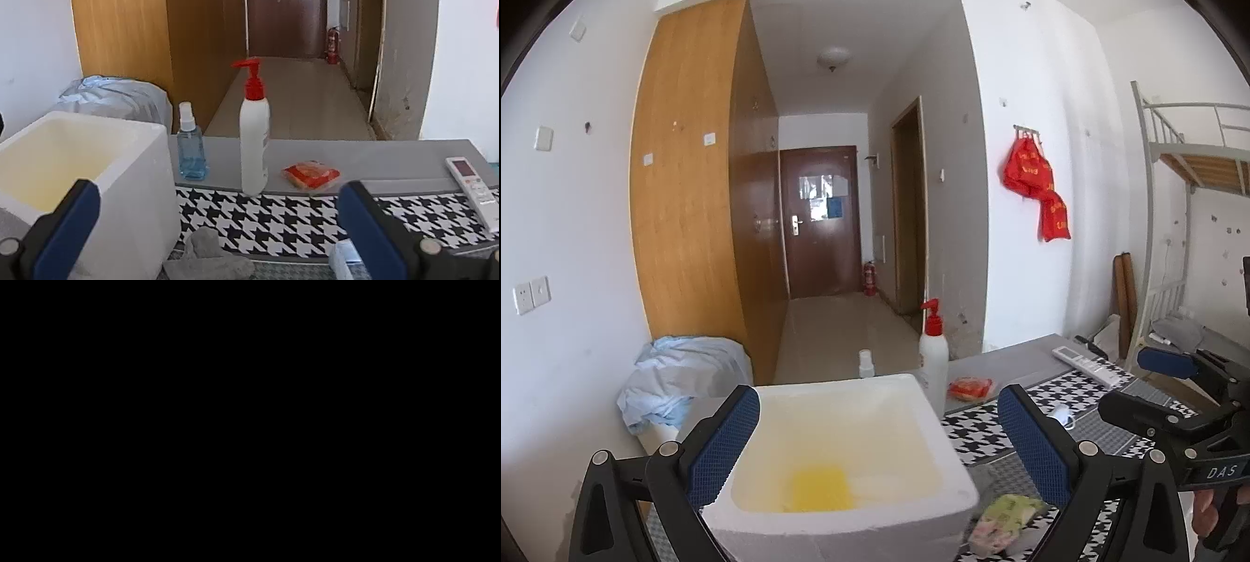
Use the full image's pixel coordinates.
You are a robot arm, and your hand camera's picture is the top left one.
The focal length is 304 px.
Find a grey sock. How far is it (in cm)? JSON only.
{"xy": [207, 264], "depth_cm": 30.4}
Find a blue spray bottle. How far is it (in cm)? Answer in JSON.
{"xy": [191, 143], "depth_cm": 46.2}
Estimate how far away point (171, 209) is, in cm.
33.2
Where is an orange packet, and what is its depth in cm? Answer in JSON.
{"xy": [312, 173], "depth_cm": 43.4}
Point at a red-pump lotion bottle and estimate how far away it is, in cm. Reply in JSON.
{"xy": [253, 127], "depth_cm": 39.4}
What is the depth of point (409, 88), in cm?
139.1
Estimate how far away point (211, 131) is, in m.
2.178
